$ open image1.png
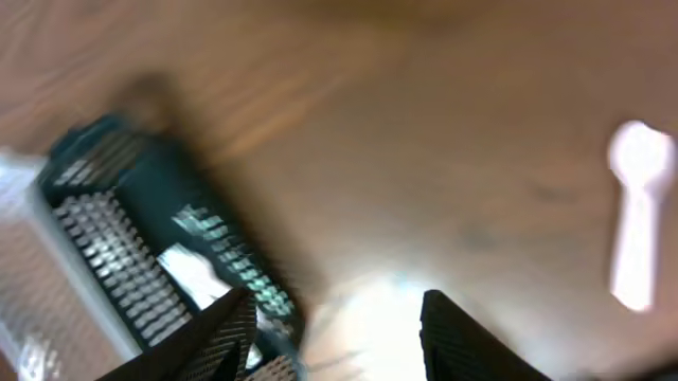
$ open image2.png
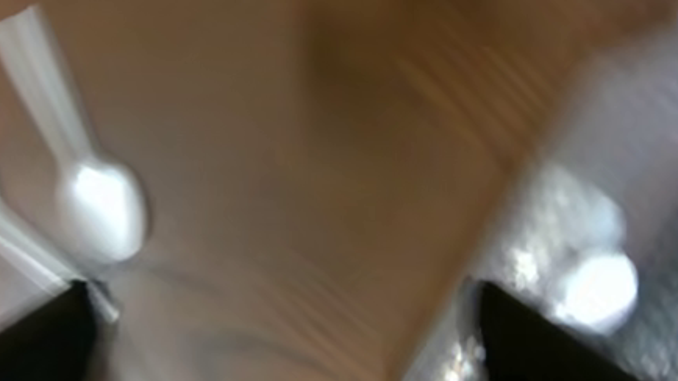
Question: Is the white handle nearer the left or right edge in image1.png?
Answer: right

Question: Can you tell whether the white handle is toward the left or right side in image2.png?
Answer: left

